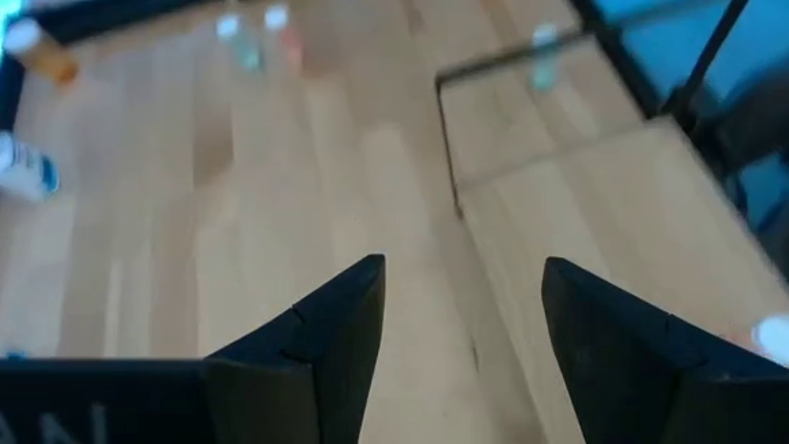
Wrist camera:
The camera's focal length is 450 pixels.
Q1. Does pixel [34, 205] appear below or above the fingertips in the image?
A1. Above.

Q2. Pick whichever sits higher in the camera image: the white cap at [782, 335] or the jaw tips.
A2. The jaw tips.

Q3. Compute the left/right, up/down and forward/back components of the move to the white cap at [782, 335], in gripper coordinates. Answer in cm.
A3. 18.9 cm to the right / 9.8 cm down / 10.9 cm forward.

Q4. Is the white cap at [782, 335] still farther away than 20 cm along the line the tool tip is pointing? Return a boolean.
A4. False

